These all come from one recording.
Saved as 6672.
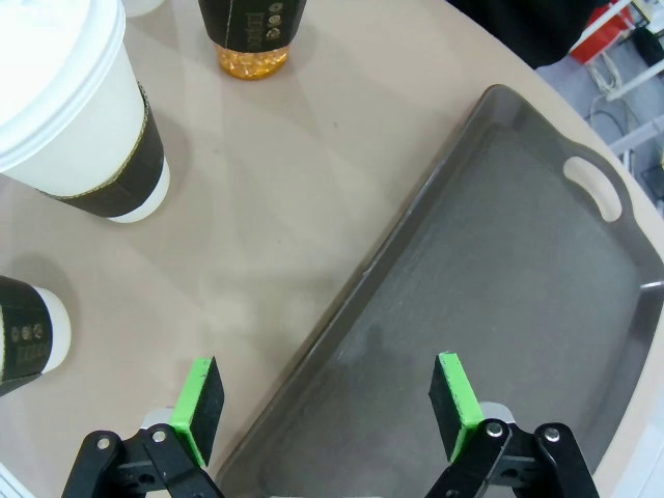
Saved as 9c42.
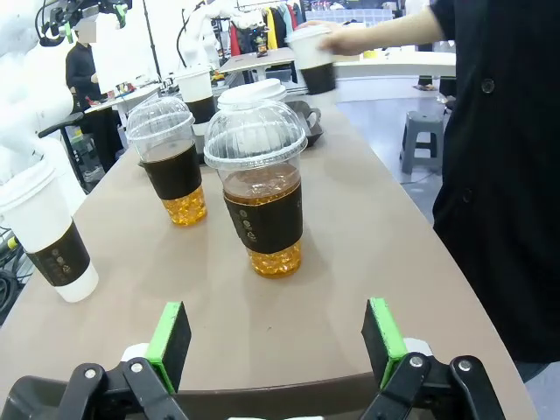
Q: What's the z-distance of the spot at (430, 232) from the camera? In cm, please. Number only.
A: 36.0
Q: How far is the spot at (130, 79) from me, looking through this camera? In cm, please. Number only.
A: 213.6
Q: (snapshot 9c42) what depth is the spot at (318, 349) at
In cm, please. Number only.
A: 25.7
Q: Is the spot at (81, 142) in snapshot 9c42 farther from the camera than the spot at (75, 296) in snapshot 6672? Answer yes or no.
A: yes
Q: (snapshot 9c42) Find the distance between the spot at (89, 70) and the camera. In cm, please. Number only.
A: 219.9
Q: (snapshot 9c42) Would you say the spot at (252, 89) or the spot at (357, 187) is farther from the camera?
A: spot at (357, 187)
